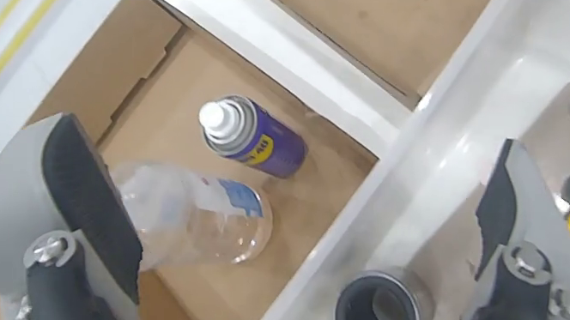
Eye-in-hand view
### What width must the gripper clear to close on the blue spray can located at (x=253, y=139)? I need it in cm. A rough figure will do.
4 cm

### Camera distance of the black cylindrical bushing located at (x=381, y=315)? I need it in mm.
282 mm

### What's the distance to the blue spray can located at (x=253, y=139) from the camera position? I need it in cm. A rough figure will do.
28 cm

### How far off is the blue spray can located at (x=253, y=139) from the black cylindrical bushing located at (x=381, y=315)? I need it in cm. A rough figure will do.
15 cm

